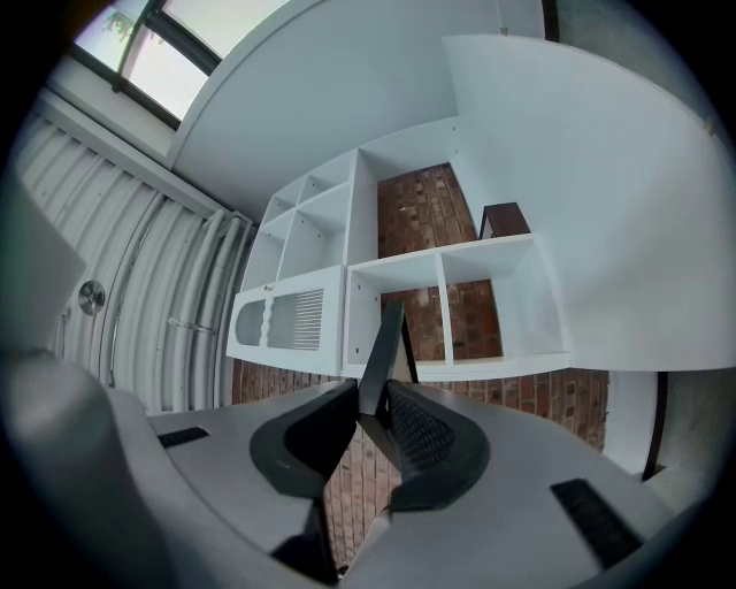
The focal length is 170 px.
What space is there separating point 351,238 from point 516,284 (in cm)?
53.9

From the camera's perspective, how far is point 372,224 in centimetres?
73.7

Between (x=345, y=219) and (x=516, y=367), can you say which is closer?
(x=516, y=367)

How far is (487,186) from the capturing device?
588 millimetres

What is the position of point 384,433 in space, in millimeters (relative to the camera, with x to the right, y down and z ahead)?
(8, 90, 94)

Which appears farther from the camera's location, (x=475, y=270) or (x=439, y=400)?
(x=475, y=270)

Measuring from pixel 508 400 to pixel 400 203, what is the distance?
3.313 feet

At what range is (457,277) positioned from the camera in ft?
1.696

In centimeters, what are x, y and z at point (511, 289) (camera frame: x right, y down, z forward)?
(45.1, -1.2, 47.4)

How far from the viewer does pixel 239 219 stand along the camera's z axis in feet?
4.142

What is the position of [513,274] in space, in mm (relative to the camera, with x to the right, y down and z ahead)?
(447, -59, 458)

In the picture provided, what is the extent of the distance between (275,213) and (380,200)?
65.4 cm

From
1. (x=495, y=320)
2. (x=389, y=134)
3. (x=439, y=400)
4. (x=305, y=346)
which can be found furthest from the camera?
(x=389, y=134)

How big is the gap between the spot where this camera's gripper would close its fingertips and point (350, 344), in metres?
0.333

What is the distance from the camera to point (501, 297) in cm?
48.2

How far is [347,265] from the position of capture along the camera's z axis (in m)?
0.500

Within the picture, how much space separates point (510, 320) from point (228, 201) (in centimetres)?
210.2

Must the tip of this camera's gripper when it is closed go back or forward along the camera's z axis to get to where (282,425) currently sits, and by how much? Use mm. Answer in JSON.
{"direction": "back", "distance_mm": 57}

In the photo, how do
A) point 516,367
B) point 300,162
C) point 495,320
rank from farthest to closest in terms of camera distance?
point 300,162
point 495,320
point 516,367

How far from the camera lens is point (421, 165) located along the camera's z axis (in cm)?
80.1

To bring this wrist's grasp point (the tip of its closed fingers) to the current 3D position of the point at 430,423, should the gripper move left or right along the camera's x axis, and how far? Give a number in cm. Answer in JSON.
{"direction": "right", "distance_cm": 3.2}

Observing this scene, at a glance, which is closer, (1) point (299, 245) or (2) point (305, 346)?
(2) point (305, 346)

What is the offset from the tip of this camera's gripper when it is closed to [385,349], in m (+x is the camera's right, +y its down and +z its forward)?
(0.017, -0.013, 0.013)

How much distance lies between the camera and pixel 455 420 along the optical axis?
0.054 meters

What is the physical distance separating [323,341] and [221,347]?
3.974ft

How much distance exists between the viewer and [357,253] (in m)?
0.568

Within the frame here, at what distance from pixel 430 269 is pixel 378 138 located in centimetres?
76.3
